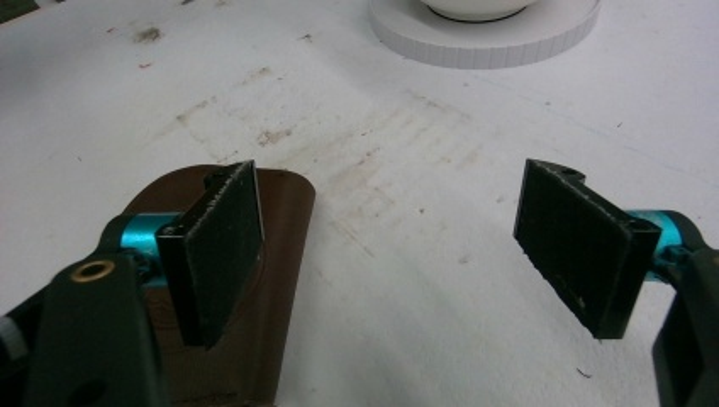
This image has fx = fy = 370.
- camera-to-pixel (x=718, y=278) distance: 6 cm
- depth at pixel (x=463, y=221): 17 cm
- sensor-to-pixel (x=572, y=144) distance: 19 cm
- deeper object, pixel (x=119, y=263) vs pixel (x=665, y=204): pixel (x=665, y=204)
